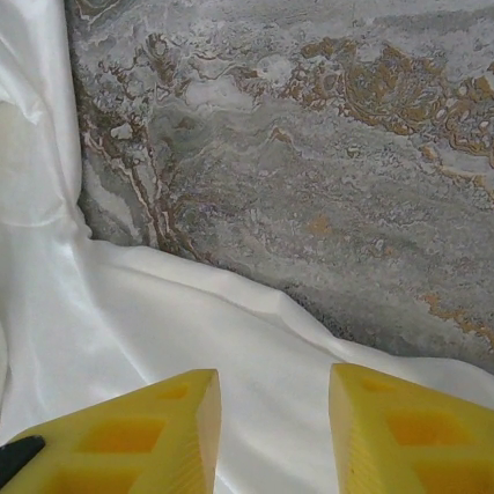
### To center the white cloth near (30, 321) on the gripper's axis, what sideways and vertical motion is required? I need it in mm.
134mm left, 87mm down

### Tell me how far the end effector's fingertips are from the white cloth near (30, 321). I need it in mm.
~208mm

